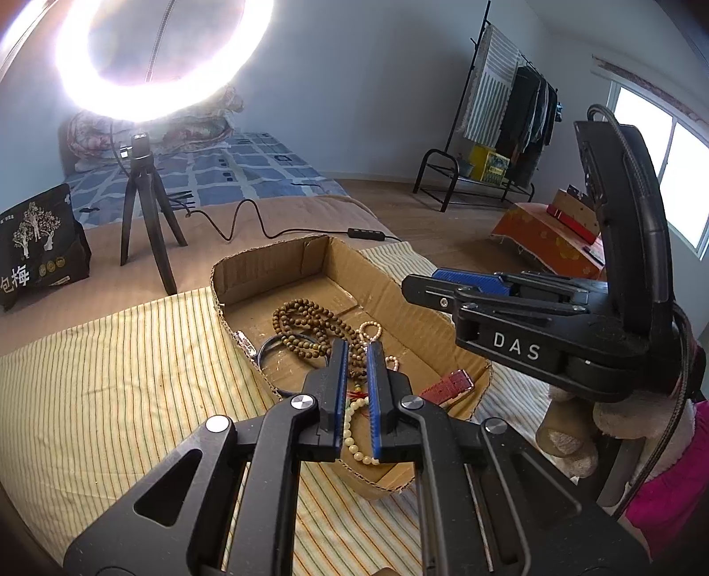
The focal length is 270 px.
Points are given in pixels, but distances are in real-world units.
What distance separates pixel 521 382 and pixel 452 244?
3.874ft

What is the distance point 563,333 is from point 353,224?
49.3 cm

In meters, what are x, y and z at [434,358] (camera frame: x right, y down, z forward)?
(0.087, 0.085, 0.282)

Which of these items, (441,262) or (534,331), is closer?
(534,331)

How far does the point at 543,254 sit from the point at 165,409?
1668 mm

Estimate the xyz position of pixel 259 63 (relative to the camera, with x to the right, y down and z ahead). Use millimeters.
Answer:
(-526, -1191, 1081)

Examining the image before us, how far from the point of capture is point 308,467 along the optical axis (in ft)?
0.593

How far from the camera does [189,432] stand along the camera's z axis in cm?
17.2

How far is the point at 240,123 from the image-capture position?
4.170ft

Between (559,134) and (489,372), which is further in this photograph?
(559,134)

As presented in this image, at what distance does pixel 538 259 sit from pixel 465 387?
1484 millimetres

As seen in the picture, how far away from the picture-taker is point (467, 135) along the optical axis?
5.286 feet

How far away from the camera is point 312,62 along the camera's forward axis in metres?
1.215

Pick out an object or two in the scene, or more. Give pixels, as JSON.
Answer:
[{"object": "cream bracelet", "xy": [347, 431]}, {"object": "pink sleeve", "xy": [665, 488]}]

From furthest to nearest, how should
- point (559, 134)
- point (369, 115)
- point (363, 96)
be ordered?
point (559, 134) > point (369, 115) > point (363, 96)

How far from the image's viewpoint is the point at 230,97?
78.4cm

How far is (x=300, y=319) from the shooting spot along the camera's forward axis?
11.26 inches

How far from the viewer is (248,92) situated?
3.850 ft
